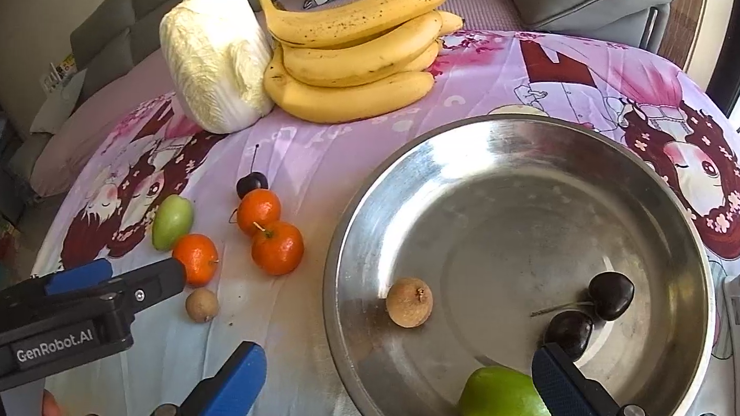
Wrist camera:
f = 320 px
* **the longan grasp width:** 2.6 cm
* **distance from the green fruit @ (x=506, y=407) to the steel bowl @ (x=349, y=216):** 13.3 cm
